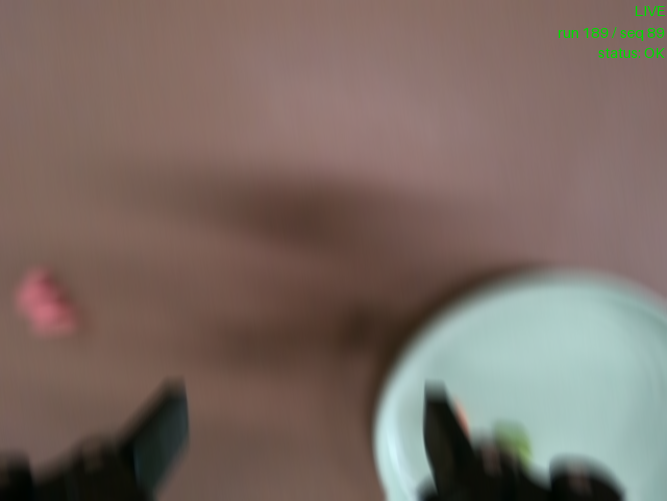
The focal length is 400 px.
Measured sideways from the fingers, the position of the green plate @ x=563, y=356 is 15.1 cm right.
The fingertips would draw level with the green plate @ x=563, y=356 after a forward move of 8.0 cm.
